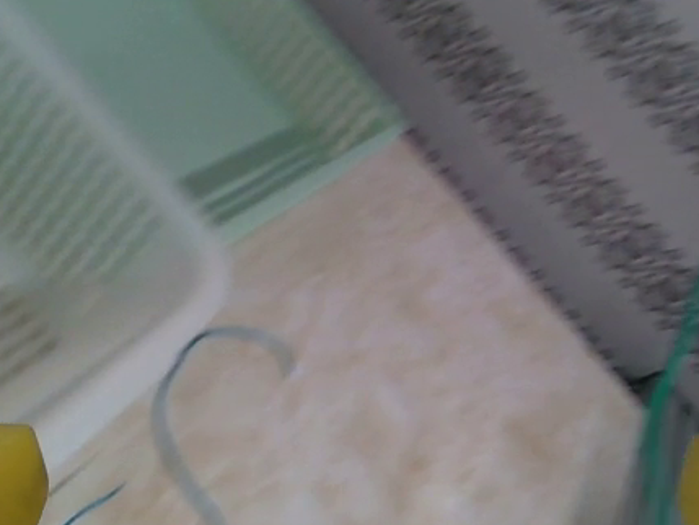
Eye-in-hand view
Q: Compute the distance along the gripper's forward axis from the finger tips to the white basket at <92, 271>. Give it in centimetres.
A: Roughly 21.7 cm.
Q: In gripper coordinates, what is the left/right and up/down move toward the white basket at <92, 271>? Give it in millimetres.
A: You'd move 139 mm to the left and 93 mm down.
